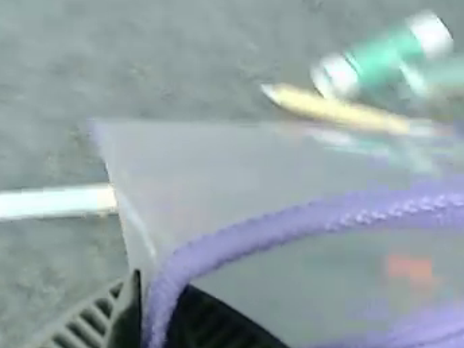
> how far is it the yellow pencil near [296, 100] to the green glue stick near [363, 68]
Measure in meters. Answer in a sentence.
distance from the yellow pencil near [296, 100] to the green glue stick near [363, 68] is roughly 0.047 meters
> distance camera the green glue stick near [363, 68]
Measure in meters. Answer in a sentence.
From where the picture was taken, the green glue stick near [363, 68] is about 0.349 meters away.
